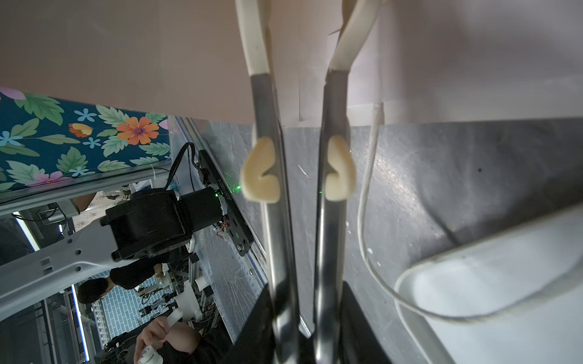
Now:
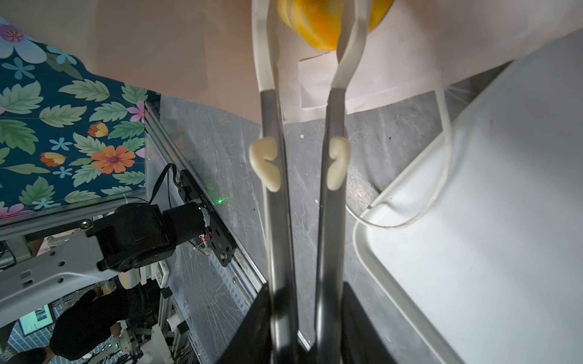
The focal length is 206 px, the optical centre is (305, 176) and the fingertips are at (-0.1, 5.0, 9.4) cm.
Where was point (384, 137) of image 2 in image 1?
[470, 166]
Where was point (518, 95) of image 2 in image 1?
out of view
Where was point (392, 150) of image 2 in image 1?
[479, 188]
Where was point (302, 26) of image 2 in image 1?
out of view
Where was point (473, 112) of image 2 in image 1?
out of view
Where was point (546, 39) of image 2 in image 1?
out of view
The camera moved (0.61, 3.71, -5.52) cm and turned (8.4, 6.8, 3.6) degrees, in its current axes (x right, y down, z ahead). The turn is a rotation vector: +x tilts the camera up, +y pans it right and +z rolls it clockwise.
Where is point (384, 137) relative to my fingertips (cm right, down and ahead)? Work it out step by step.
In image 1: (470, 166)
Lens distortion: small
Without the rotation = (470, 166) rotated by (-8.4, -6.8, -3.6) degrees = (433, 187)
Disparity in y = 187 - 137 = 50 px
Pixels from centre = 187 - 176 = 11 px
Depth = (focal length * move down - pixels from centre * move ahead) / disparity = (206 * 3.71 - 11 * (-5.52)) / 50 = (764.26 - (-60.72)) / 50 = 824.98 / 50 = 16.5 cm
Right of the camera: about 6.4 cm
Down from the camera: about -2.9 cm
Offset = (right, down, depth) - fingertips = (6.4, -2.9, 16.5) - (-0.1, 5.0, 9.4) = (6.5, -7.9, 7.1) cm
Between the fingers? no
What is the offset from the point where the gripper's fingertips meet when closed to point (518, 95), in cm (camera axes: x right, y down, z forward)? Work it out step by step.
In image 1: out of view, so can't triangulate
Depth: about 11.7 cm
Right of the camera: about 12.2 cm
Down from the camera: about -4.3 cm
Offset = (right, down, depth) - fingertips = (12.2, -4.3, 11.7) - (-0.1, 5.0, 9.4) = (12.3, -9.3, 2.3) cm
Between the fingers? no
